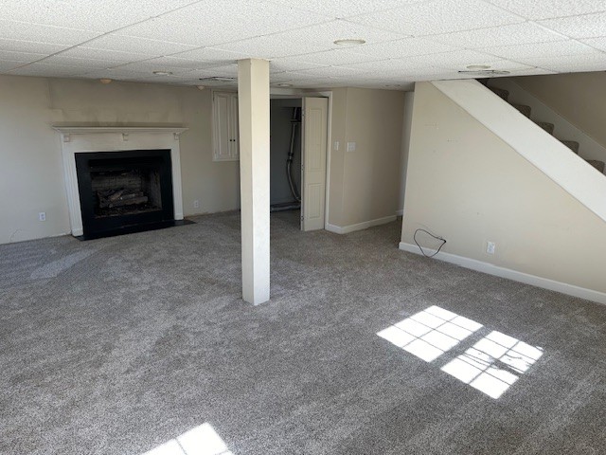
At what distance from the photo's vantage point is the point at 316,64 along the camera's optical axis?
3412 millimetres

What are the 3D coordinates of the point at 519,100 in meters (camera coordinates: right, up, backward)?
(2.75, 1.60, -5.32)

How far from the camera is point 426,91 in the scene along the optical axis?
486 centimetres

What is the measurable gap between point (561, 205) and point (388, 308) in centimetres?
200

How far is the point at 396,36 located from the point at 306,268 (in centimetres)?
288

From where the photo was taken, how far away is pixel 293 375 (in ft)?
8.90

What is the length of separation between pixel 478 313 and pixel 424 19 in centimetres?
265

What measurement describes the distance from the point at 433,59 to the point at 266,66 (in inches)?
49.7

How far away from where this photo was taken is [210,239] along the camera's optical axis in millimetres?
5652

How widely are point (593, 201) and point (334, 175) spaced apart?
3150 mm

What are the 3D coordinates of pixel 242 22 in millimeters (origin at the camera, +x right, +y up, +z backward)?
(-291, 992, -2029)

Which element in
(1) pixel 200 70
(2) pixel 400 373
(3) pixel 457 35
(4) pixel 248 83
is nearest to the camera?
(3) pixel 457 35

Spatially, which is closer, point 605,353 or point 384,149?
point 605,353

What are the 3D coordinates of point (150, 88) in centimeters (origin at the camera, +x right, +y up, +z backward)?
(-219, 199, -601)

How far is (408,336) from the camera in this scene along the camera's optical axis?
326 cm

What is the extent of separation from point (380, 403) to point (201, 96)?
18.1 ft

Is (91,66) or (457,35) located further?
(91,66)

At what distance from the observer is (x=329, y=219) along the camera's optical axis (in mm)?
6250

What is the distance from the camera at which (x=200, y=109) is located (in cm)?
660

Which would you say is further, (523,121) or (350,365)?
(523,121)

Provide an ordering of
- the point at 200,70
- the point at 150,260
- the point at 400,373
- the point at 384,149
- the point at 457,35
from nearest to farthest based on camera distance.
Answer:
the point at 457,35 < the point at 400,373 < the point at 200,70 < the point at 150,260 < the point at 384,149

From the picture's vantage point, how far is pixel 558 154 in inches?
157

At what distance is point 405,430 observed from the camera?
225 centimetres
